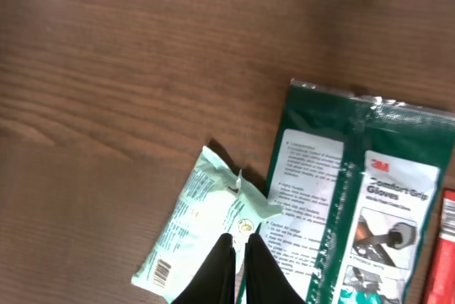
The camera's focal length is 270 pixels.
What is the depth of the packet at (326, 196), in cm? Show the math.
Actual size ≈ 13.3 cm
Edges: (267, 183), (427, 218)
Apparent size = √((427 − 267)² + (218 − 183)²) = 164 px
Distance from the camera = focal length × actual size / apparent size = 270 × 13.3 / 164 = 21.9 cm
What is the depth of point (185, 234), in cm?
21.6
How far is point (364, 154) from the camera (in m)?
0.226
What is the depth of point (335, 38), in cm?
24.9
